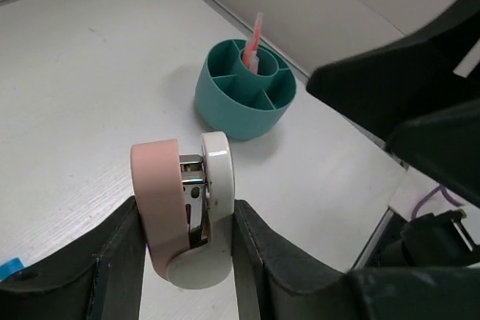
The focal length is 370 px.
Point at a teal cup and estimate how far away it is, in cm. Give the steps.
Location: (242, 92)
Endpoints: (201, 73), (287, 107)
Apparent span = √((287 − 201)² + (107 − 73)²) = 92 px
Real span ≈ 14.7 cm
Depth = focal length × real span ÷ apparent span = 370 × 14.7 ÷ 92 = 59.1 cm
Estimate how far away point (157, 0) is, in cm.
74.7
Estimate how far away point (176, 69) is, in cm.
66.1
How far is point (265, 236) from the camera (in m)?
0.10
